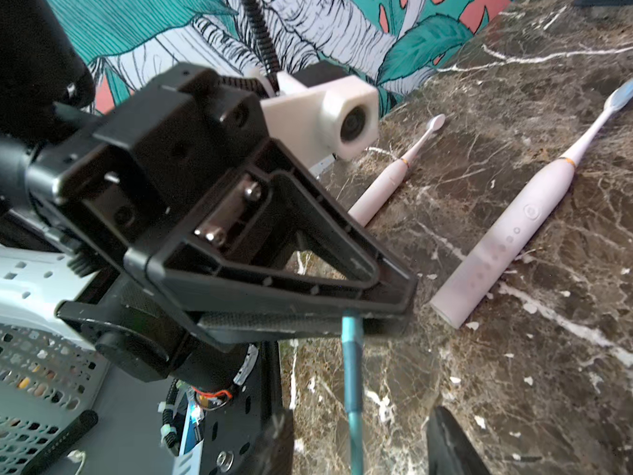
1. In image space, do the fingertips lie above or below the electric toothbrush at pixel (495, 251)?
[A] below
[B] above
[A] below
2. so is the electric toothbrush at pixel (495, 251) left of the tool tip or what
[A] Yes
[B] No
[B] No
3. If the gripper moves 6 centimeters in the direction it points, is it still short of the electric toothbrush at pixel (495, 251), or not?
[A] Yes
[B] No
[A] Yes
